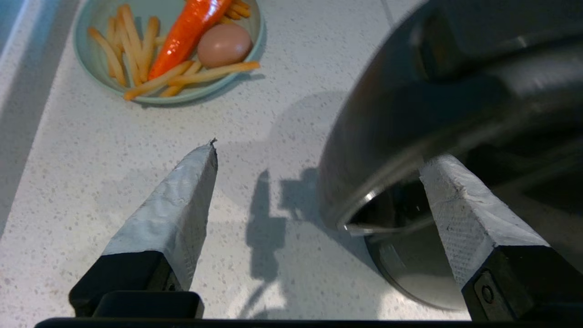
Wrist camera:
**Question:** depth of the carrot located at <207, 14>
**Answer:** approximately 30.1 cm

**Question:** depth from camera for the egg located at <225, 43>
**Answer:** approximately 30.0 cm

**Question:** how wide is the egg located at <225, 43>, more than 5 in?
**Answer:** no

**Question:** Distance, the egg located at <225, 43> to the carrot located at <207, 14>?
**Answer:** approximately 3.6 cm

